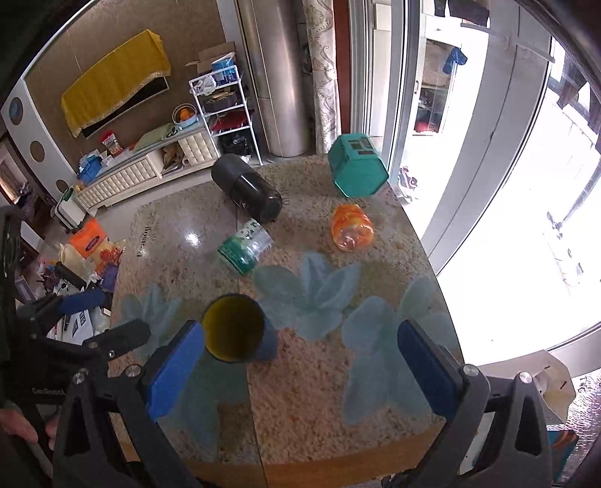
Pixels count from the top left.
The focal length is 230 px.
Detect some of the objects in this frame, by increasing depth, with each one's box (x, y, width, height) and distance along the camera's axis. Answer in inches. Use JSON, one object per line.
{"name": "orange plastic jar", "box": [331, 204, 43, 47], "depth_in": 13.4}
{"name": "teal plastic container", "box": [328, 133, 60, 65], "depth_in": 15.1}
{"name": "black cylindrical bottle", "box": [211, 154, 71, 69], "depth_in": 15.3}
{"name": "white metal shelf rack", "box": [189, 65, 74, 101], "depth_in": 41.3}

